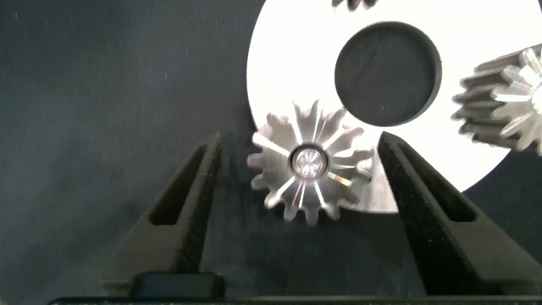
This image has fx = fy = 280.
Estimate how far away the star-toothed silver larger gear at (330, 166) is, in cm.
11.2
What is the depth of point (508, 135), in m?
0.115
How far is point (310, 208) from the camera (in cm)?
11.0
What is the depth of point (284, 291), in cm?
16.1
